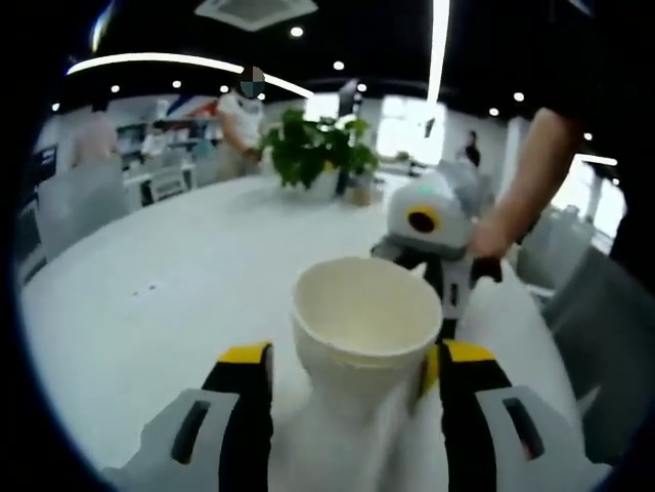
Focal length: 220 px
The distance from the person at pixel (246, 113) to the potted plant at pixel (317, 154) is 98.1 centimetres.
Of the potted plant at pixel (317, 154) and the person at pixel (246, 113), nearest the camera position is the potted plant.
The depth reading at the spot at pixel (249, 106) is 106.9 centimetres.
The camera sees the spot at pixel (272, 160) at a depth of 61.3 centimetres.
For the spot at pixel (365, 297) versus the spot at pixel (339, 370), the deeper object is the spot at pixel (365, 297).
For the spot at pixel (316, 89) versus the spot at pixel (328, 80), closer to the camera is the spot at pixel (328, 80).
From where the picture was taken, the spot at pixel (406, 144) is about 502.5 centimetres away.
